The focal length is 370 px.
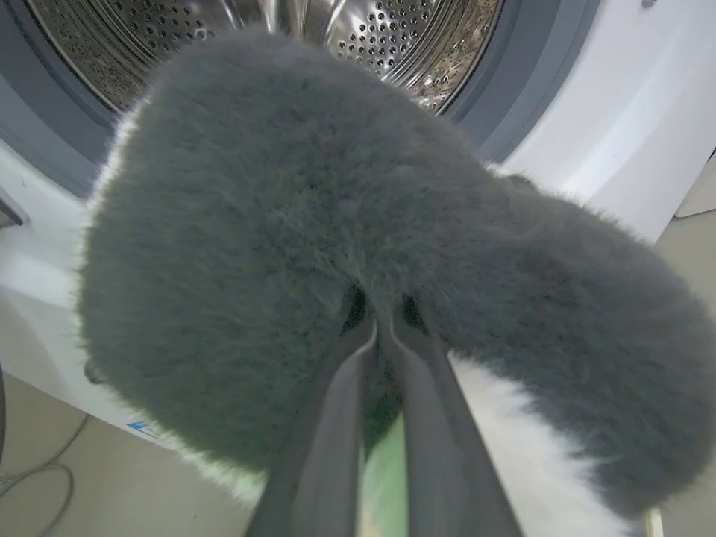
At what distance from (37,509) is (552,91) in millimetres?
789

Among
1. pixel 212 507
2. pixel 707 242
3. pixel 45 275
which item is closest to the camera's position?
pixel 45 275

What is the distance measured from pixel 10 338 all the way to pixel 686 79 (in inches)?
20.42

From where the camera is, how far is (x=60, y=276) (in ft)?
0.88

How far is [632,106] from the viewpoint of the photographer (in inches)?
9.45

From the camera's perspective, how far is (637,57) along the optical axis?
0.707 feet

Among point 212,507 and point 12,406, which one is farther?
point 12,406

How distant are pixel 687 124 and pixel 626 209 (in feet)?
0.27

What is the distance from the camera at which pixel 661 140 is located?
0.25 m

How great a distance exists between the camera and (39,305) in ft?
0.88

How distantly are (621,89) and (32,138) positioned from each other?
1.191 feet

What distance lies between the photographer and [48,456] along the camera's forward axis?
570 millimetres

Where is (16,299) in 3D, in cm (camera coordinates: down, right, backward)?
(2.1, -23.3, -26.0)

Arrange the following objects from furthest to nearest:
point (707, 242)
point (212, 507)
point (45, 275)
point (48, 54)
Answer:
point (707, 242) → point (212, 507) → point (45, 275) → point (48, 54)

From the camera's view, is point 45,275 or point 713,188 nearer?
point 45,275

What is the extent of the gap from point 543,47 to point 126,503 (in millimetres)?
691

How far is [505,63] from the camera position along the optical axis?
0.789 ft

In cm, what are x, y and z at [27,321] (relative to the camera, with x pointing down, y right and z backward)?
(3.9, -24.0, -27.8)

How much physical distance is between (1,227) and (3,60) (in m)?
0.11

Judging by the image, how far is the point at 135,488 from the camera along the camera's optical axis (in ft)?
1.71

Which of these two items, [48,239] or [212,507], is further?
[212,507]

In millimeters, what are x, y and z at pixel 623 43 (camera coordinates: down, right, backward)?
(-144, 168, -208)

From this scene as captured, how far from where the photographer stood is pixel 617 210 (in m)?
0.30
